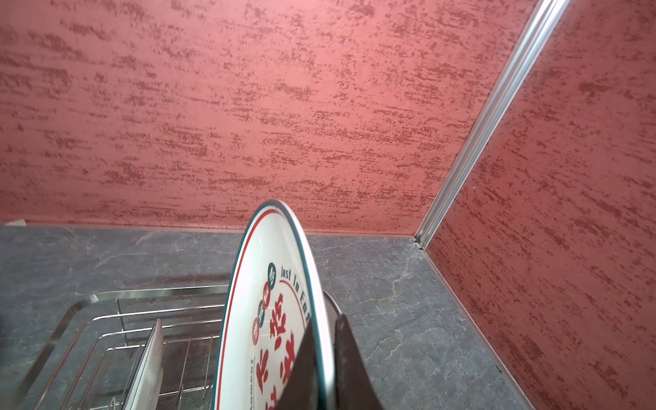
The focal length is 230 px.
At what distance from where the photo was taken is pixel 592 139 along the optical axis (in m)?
0.386

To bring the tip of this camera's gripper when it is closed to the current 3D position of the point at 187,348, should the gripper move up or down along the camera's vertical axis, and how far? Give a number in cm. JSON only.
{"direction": "down", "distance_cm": 16.2}

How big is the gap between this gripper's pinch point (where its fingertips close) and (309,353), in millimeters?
22

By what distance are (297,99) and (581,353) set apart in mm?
641

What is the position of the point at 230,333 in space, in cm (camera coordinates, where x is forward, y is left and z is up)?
(20.2, 8.2, -11.0)

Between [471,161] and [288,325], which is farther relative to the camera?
[471,161]

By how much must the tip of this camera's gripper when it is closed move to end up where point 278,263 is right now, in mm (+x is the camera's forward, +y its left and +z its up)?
(61, 29, 10)

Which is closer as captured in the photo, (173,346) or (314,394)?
(314,394)

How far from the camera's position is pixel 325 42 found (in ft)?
1.318

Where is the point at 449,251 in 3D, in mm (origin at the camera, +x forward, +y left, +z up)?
(655, -356, -140)

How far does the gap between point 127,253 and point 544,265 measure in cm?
80.9

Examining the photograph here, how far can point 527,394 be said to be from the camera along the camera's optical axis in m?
0.453

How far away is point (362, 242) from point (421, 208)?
0.212m

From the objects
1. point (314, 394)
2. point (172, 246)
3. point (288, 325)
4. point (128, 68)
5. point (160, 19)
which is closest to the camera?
point (314, 394)

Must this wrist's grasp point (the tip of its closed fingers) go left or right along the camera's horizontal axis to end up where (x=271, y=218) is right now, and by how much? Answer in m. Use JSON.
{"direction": "left", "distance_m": 0.035}

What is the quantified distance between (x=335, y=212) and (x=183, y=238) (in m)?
0.363

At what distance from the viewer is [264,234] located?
0.561 feet

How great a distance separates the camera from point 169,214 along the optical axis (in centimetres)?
53.2

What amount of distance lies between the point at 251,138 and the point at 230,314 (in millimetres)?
345

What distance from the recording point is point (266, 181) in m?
0.531

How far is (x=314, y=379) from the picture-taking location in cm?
6.7

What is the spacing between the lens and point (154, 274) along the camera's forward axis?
0.431m

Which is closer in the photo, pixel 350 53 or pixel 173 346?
pixel 173 346

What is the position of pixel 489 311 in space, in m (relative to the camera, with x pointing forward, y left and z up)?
(0.533, -0.384, -0.243)

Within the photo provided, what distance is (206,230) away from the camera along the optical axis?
1.785 feet

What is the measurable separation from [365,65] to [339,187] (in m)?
0.256

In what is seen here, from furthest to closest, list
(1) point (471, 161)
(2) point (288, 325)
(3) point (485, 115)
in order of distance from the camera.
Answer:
(1) point (471, 161), (3) point (485, 115), (2) point (288, 325)
